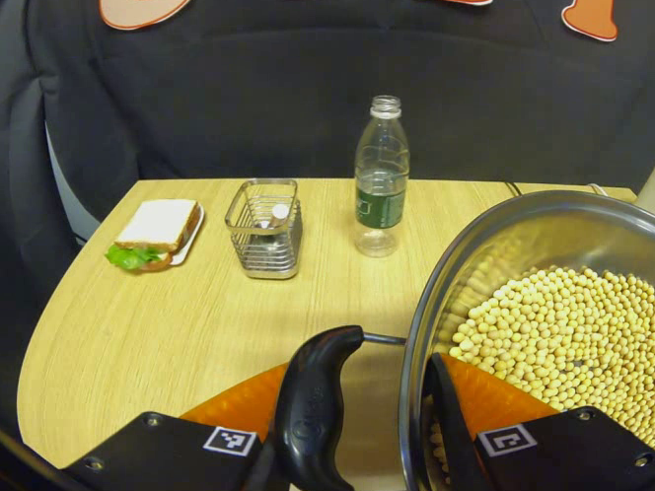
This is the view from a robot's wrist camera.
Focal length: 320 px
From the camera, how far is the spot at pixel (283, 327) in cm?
24.7 cm
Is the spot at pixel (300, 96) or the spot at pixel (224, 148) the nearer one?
The spot at pixel (300, 96)
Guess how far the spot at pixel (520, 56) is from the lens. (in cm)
35.2 cm
